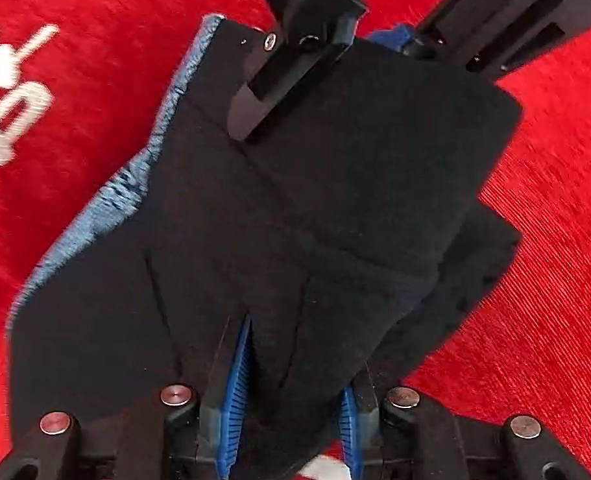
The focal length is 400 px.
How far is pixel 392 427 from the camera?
0.263ft

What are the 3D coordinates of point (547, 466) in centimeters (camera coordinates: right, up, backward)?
(5.0, -4.6, -5.9)

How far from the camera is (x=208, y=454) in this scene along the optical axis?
0.233 ft

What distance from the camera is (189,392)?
83mm

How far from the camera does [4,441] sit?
248 millimetres

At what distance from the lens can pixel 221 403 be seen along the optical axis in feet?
0.264

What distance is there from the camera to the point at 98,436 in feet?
0.234

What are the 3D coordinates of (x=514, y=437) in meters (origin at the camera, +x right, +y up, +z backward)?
(0.046, -0.042, -0.068)

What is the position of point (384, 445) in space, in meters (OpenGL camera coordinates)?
(0.019, -0.044, -0.076)

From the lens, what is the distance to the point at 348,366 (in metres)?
0.100

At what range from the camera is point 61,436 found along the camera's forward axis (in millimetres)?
65

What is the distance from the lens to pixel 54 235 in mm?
273
